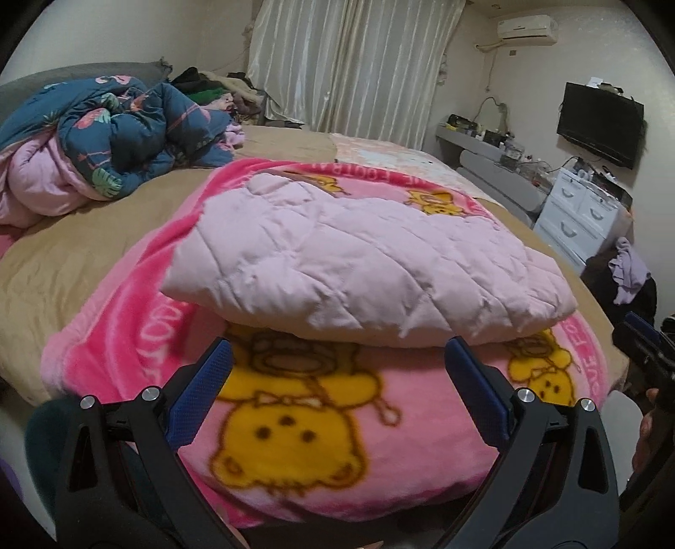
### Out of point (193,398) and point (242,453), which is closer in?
point (193,398)

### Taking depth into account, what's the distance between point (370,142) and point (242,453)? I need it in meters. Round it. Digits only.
1.85

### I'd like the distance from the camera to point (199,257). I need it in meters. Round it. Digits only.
0.21

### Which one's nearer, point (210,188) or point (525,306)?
point (525,306)

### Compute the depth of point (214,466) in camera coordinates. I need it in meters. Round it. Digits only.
0.17

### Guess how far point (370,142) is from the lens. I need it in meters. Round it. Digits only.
1.67

